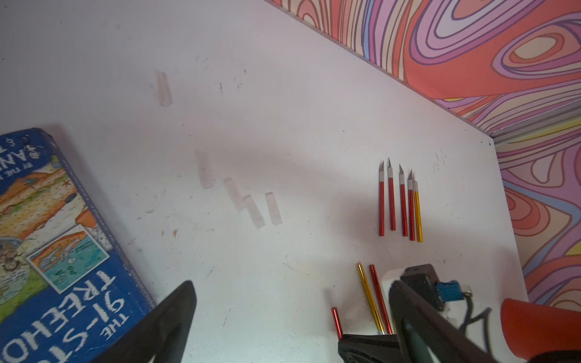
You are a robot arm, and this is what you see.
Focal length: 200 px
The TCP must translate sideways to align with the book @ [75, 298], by 179 millimeters to the left.
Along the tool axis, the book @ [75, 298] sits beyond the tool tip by 46 millimeters.
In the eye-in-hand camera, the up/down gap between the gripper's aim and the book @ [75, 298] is 71 millimeters down.
